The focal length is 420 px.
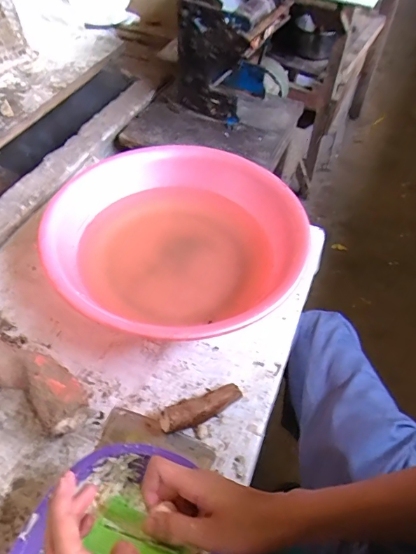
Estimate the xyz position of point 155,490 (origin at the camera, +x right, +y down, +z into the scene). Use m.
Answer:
(-0.046, 0.190, 0.371)

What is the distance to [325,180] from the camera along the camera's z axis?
6.258 ft

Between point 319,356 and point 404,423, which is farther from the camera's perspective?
point 319,356

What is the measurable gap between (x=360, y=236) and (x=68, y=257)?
1317 millimetres

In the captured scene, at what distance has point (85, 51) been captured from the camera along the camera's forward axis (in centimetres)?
117.2

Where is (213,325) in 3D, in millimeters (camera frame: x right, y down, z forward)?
(8, 64, 548)

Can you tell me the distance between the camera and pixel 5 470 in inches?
21.01

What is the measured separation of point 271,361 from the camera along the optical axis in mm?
648

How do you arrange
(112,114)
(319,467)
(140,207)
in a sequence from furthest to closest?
1. (112,114)
2. (140,207)
3. (319,467)

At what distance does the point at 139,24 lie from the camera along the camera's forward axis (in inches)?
65.67

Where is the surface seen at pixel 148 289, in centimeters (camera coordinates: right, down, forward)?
(-10.0, 2.0, 69.9)

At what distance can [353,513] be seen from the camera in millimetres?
354

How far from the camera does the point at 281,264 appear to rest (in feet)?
2.273

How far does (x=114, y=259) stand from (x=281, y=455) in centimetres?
67.4

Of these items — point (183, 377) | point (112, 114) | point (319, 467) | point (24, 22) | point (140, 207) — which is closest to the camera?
point (319, 467)

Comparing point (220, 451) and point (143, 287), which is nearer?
point (220, 451)

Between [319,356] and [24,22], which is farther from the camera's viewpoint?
[24,22]

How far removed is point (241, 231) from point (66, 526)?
0.571 meters

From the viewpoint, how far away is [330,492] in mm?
375

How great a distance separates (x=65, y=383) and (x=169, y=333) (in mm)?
156

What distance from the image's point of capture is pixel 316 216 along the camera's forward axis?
5.780 feet

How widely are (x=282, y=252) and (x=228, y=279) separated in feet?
0.333

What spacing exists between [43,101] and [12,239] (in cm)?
43.6
